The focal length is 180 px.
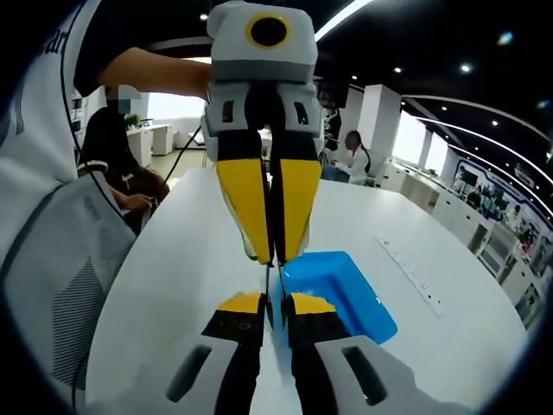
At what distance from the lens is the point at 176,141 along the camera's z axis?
3865 mm

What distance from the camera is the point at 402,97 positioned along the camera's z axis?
10.041 ft

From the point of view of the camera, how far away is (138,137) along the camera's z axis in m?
2.30

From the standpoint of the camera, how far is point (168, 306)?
7.64 inches

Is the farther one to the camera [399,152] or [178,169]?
[399,152]

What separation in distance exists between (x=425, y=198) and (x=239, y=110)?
143.77 inches

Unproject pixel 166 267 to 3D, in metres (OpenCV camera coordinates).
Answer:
(-0.183, 0.092, 0.253)

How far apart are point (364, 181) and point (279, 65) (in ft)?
7.63

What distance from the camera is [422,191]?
2479mm

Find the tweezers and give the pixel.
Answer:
[270, 310]

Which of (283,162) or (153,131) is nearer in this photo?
(283,162)

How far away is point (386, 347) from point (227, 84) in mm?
360

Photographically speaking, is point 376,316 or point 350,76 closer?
point 376,316

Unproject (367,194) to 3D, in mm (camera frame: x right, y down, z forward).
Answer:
(422, -79, 781)

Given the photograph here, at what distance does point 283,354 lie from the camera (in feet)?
0.56

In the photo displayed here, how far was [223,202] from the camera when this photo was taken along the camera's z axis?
0.48 meters

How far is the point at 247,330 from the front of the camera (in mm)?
66

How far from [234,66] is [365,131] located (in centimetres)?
447.0
